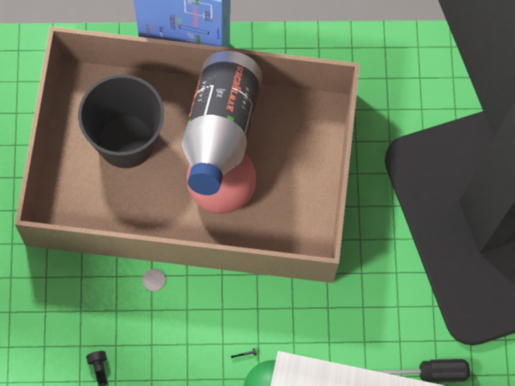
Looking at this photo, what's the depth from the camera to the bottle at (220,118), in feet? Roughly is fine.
about 4 feet
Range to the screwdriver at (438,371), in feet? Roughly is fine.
about 4 feet
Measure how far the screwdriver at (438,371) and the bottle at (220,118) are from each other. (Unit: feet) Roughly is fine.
about 1 foot
